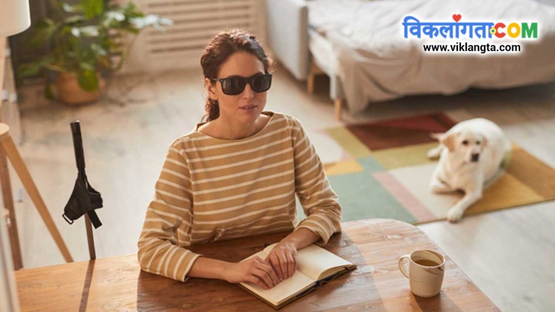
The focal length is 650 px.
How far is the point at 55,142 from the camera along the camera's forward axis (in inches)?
156

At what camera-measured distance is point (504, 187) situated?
325 cm

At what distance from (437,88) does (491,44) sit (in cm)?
46

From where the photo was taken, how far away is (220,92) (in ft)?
5.20

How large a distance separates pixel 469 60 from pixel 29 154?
106 inches

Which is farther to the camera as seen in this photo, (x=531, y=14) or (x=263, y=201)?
(x=531, y=14)

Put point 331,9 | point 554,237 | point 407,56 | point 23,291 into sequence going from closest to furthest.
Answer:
point 23,291 → point 554,237 → point 407,56 → point 331,9

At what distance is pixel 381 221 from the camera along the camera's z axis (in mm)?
1668

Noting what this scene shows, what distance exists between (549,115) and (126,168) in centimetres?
261

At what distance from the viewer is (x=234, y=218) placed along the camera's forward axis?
5.32ft

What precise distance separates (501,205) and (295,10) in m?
1.89

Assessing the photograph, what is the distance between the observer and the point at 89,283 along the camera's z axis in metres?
1.44

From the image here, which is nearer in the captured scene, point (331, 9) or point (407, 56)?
point (407, 56)

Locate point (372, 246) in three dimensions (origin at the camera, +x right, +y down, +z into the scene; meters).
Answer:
(0.23, 0.22, 1.57)

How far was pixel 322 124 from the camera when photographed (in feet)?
13.5

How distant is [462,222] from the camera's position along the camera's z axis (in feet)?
9.74

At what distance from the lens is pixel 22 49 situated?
469 centimetres

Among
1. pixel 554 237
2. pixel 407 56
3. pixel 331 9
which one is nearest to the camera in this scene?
pixel 554 237

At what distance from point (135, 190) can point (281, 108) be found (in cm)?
137

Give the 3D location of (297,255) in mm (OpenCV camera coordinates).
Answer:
(45, 228, 1499)

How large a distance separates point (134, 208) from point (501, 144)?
1.86 meters

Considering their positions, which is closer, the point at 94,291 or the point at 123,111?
the point at 94,291

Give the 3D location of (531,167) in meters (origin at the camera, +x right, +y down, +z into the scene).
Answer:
(1.33, 0.06, 3.43)
